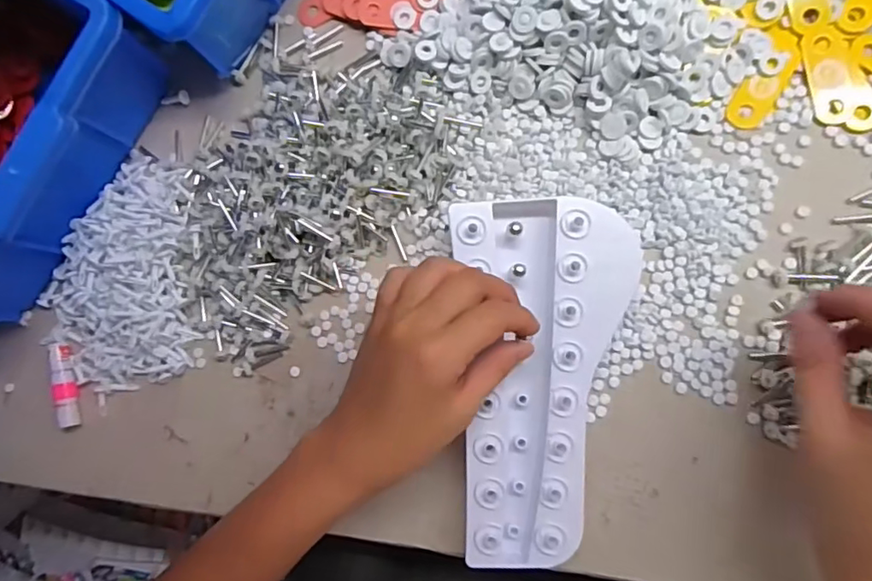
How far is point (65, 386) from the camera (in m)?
0.42
